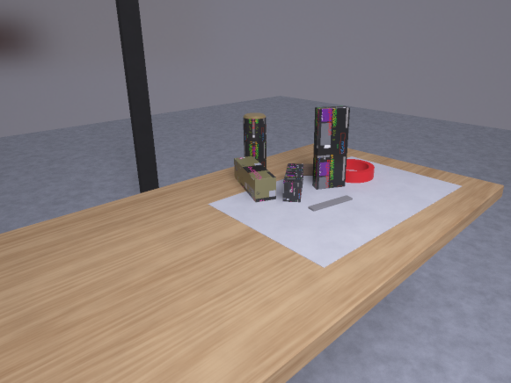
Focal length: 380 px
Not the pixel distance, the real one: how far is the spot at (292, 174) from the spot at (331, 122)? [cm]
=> 12.9 cm.
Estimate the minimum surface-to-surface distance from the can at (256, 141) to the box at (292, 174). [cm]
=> 8.0 cm.
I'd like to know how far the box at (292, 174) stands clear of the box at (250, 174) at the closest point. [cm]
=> 1.4 cm.
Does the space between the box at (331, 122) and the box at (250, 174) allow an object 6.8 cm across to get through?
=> Yes.
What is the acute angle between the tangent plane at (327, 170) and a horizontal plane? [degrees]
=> 90°.
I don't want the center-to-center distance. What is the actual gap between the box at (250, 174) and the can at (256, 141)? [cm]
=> 1.6 cm.
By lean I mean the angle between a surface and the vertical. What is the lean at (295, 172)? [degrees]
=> 90°.
